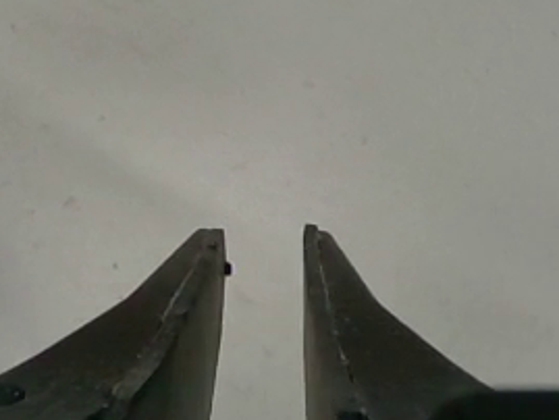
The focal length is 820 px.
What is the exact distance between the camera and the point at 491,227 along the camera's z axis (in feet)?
1.008

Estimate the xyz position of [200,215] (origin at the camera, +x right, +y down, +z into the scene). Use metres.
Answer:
(-0.034, 0.002, 0.350)

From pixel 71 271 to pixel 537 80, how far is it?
214mm

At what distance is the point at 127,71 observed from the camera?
0.401m

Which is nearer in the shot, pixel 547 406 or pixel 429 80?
pixel 547 406

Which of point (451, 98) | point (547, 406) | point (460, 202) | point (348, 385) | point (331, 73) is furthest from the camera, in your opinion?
point (331, 73)

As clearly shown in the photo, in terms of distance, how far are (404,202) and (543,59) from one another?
0.085 m

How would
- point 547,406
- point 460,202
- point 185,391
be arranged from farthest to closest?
point 460,202 > point 185,391 > point 547,406

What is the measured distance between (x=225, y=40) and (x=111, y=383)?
1.067 ft

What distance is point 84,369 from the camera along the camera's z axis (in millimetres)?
85

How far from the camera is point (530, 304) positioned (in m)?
0.290

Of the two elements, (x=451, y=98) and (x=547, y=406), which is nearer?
(x=547, y=406)

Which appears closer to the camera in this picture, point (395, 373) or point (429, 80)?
point (395, 373)

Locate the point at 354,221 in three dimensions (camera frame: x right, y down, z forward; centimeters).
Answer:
(3.0, 0.4, 32.7)

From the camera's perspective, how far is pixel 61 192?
1.247 feet

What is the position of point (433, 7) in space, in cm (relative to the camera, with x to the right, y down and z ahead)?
(6.9, -9.2, 36.1)

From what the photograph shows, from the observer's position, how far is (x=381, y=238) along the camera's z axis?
1.049 ft

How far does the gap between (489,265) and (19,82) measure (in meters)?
0.260

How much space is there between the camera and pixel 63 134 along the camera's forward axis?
39.6 centimetres

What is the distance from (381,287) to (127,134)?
5.78 inches

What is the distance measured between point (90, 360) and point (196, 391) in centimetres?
3.4

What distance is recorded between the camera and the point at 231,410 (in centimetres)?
30.8

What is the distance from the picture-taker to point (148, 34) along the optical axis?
40.9 cm
